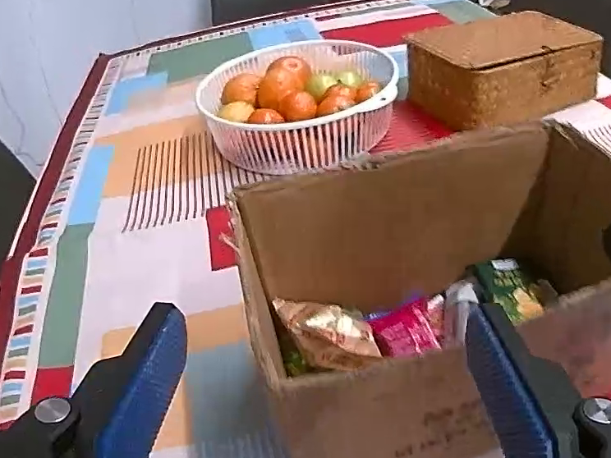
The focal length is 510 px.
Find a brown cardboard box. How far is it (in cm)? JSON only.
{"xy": [393, 229], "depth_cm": 34.6}
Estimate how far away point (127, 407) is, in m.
0.078
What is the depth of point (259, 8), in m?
1.619
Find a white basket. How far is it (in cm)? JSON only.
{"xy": [342, 136], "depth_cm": 56.1}
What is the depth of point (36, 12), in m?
1.696
